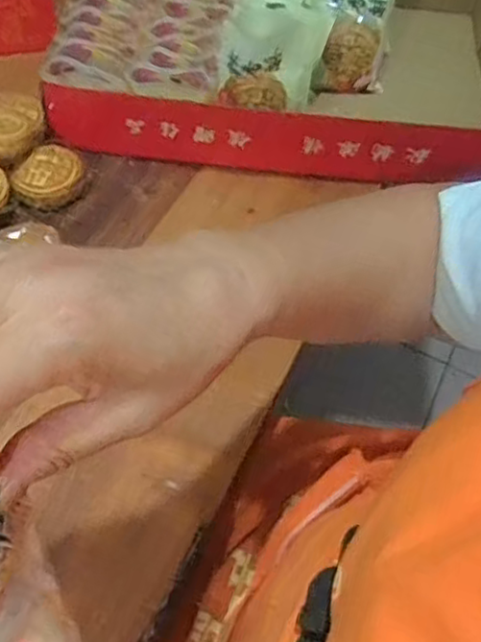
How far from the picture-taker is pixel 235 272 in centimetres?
27.5

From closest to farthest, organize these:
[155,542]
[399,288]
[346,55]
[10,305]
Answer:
[10,305] → [399,288] → [155,542] → [346,55]

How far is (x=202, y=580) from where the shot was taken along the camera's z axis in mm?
562

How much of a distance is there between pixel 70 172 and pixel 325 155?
0.245m

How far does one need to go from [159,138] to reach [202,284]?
428mm

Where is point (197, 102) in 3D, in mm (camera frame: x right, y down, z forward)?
(-40, -200, 606)

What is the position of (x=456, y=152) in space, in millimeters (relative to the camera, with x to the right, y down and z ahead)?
(199, -156, 616)

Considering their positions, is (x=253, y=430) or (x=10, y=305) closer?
(x=10, y=305)

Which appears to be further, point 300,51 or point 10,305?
point 300,51

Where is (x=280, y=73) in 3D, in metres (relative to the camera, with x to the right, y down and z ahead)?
(0.036, -0.218, 0.582)

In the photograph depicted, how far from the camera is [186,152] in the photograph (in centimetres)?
66.2

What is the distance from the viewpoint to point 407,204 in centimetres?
38.2

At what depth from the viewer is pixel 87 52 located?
2.050 ft

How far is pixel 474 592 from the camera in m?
0.214

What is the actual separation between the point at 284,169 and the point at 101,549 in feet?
1.268

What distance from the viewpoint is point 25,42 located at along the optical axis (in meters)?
0.733

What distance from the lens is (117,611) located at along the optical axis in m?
0.466

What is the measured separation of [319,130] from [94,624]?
0.440 metres

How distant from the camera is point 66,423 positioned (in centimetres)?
24.6

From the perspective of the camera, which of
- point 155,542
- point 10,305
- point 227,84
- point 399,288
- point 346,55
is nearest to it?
point 10,305

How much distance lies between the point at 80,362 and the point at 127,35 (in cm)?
51.7

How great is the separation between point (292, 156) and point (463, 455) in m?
0.435

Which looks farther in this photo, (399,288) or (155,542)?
(155,542)
